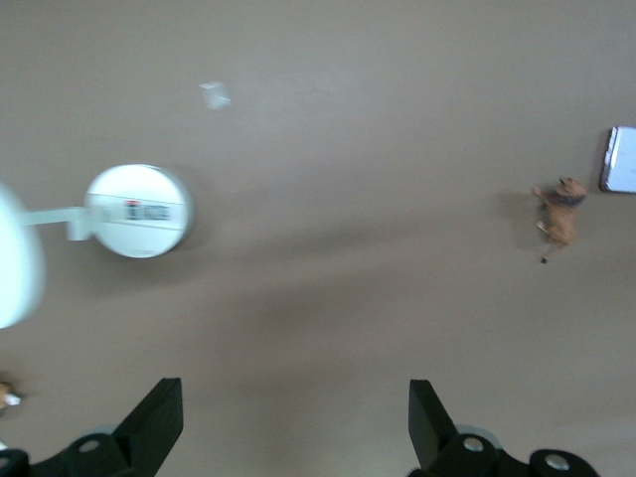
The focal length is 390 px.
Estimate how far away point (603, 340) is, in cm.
59.6
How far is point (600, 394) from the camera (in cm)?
61.7
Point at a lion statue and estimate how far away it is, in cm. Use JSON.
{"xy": [558, 217], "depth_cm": 53.9}
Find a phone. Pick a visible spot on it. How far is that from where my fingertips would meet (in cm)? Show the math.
Where the fingertips would meet: pixel (296, 388), depth ~ 16.4 cm
Phone: pixel (621, 160), depth ~ 52.7 cm
Ahead = object depth - fingertip depth = 52.7 - 16.4 = 36.3 cm
Right of the fingertips ~ 42.5 cm
Down from the fingertips ~ -17.6 cm
Distance = sqrt(ahead**2 + right**2 + down**2) = sqrt(36.3**2 + 42.5**2 + (-17.6)**2) = 58.6 cm
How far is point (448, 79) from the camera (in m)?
0.499
